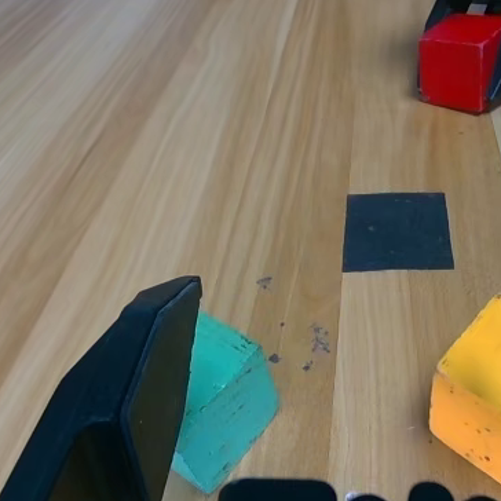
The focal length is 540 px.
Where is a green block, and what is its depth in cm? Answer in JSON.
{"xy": [220, 405], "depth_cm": 16.4}
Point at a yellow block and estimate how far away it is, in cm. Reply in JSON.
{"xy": [483, 405], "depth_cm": 14.8}
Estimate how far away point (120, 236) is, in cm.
27.9
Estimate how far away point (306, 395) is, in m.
0.201
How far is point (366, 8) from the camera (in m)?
0.448
